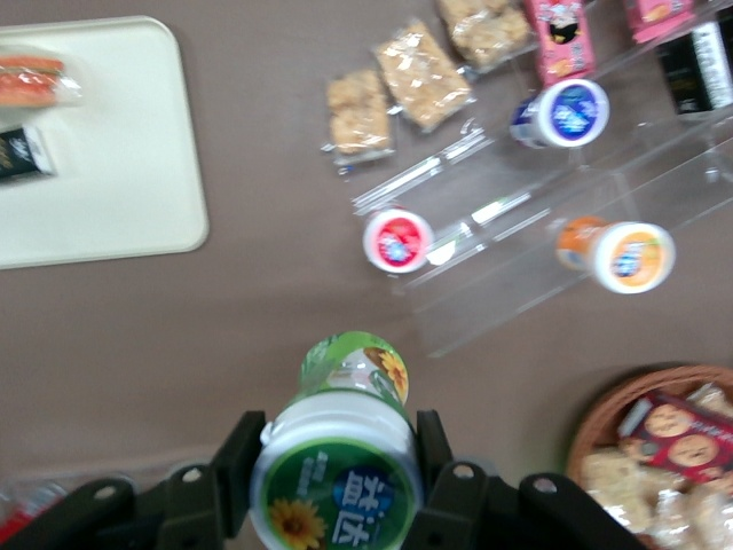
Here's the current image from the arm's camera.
Operator: How far off is the gum @ 341,460 from the spot at 30,230 in centimeters?
Robot: approx. 60.8 centimetres
Operator: Has the spot at 30,230 got more than 30 centimetres of space between it and the camera?
Robot: yes
Operator: If I drew a straight line from the spot at 480,510 to the spot at 485,52, how long would it be in centimeters?
Robot: approx. 48.2 centimetres
Operator: Estimate the distance between the camera and the gum @ 341,460. [centimeters]
Robot: approx. 12.4 centimetres
Operator: Of the spot at 688,92 and the spot at 308,180, which one is farther from the camera?
Robot: the spot at 308,180
Operator: What's the camera depth reading for the spot at 202,77 in centimeters?
Robot: approx. 51.7 centimetres
Operator: What depth does the camera see the spot at 100,29 at in centimeters?
Robot: approx. 50.3 centimetres
